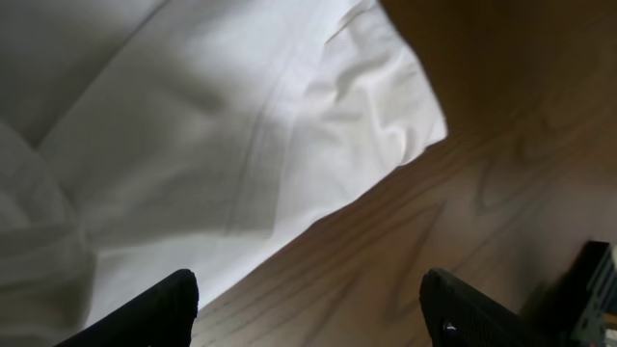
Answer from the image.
L/R offset to the wood grain at (x=489, y=211) from the tips? In metres, please. Just the number. Positive means left.
Answer: -0.178
Forward gap along the approach axis between gripper tips and the wood grain at (x=489, y=211)? In metres, please. Just the number.
Answer: 0.191
